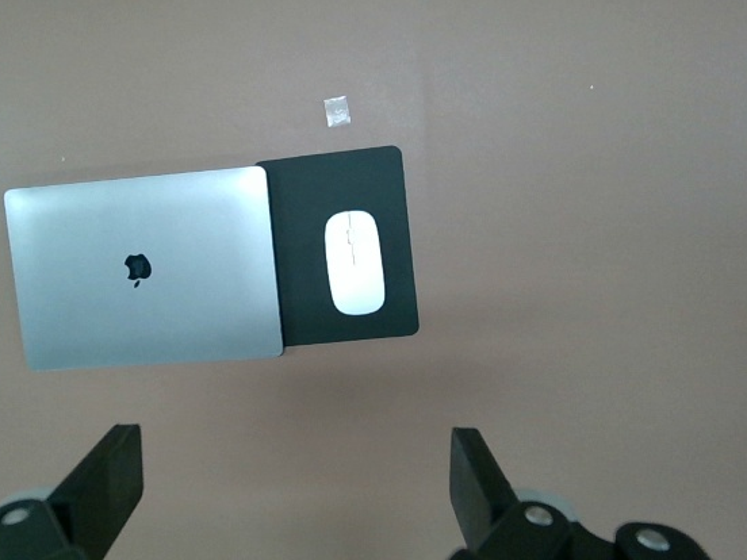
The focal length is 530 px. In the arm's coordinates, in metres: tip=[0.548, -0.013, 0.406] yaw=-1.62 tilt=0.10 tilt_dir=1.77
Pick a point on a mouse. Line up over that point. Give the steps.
Mouse: at (355, 265)
Spot straight below the gripper: (356, 256)
Gap right in the image ≈ -0.002 m
Gap up in the image ≈ -0.010 m
Image right, in the arm's axes = (cos(yaw), sin(yaw)) = (cos(-1.62), sin(-1.62)) = (-0.049, -0.999)
Image up, in the arm's axes = (-sin(yaw), cos(yaw)) = (0.999, -0.049)
Move = gap right · image right + gap up · image up = -0.002 · (-0.049, -0.999) + (-0.010) · (0.999, -0.049) = (-0.010, 0.002) m
Goal = tip + move = (0.548, -0.013) + (-0.010, 0.002) = (0.538, -0.011) m
Distance to move = √((-0.010)² + 0.002²) = 0.010 m
Lined up to begin with (within 0.02 m)? 0.010 < 0.02, so yes
